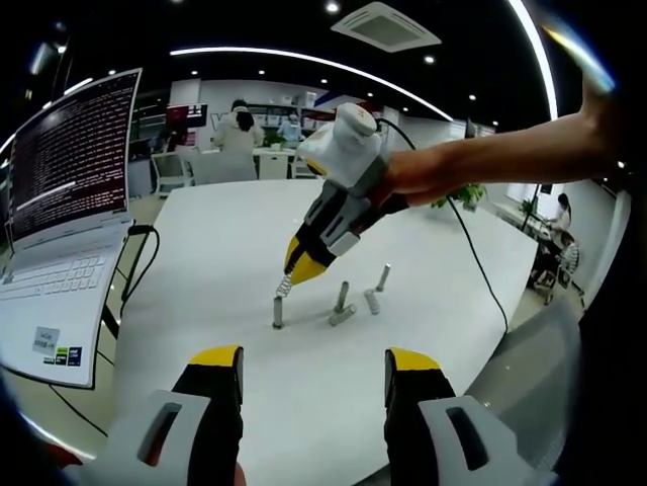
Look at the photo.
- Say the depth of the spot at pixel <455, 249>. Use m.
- approximately 0.634 metres
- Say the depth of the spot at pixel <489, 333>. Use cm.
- approximately 30.7 centimetres
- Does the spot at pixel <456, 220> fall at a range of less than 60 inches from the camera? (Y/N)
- Y
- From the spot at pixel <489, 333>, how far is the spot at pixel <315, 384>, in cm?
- approximately 36.1 centimetres
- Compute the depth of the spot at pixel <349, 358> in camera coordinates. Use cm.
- approximately 26.7 centimetres
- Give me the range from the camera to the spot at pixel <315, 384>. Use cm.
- approximately 22.9 centimetres
